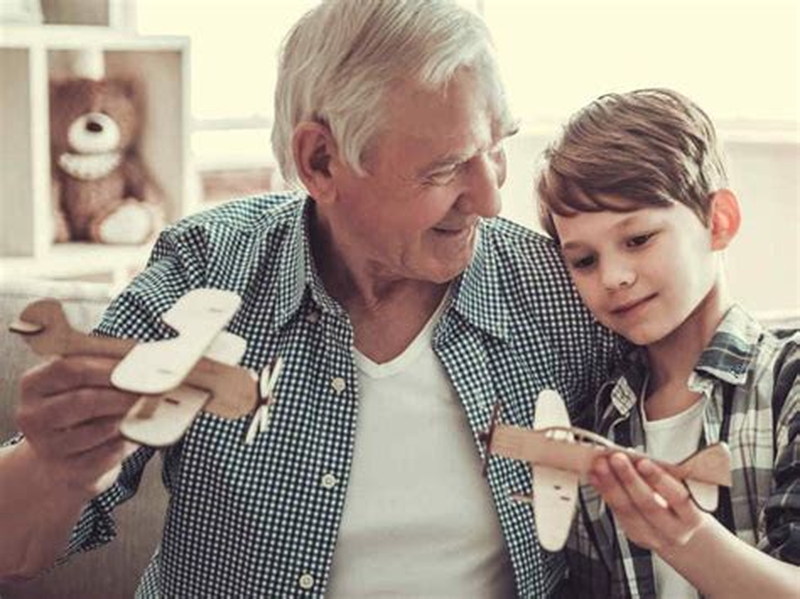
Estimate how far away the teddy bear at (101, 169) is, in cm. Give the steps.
Edges: (104, 76), (112, 244)
Actual span ≈ 27.8 cm
Apparent span = √((112 - 104)² + (244 - 76)²) = 168 px
Focal length ≈ 1870 px
Depth = focal length · actual span / apparent span = 1870 · 27.8 / 168 = 309.4 cm
